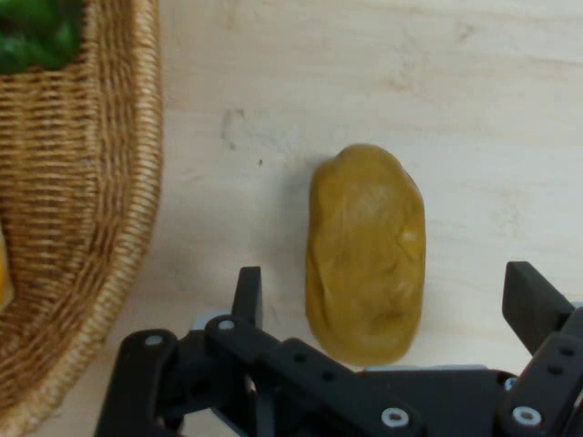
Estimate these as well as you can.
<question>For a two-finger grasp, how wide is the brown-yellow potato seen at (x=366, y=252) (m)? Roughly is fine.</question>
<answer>About 0.05 m across.</answer>
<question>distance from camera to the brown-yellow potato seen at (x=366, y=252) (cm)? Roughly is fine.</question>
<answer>About 22 cm from the camera.</answer>
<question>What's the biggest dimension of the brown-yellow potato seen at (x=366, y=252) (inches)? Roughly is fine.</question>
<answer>About 4 in.</answer>
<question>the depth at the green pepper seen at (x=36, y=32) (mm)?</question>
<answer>I'd estimate 244 mm.</answer>
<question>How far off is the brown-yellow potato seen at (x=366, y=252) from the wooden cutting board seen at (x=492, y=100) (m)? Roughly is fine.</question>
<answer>The distance is about 0.12 m.</answer>
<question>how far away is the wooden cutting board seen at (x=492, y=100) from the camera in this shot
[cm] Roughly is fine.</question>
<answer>That's 28 cm.</answer>
